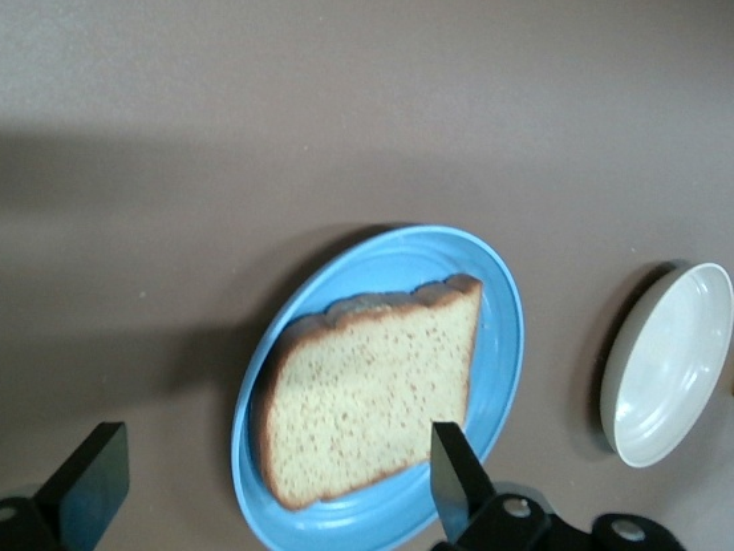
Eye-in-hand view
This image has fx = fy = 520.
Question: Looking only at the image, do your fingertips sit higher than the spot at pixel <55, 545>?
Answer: yes

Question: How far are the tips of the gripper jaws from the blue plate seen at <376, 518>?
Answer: 19.2 cm

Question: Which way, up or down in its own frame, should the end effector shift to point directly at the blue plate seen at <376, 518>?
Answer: down

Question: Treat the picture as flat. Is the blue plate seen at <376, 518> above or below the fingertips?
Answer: below

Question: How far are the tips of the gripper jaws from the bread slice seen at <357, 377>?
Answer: 10.9 cm

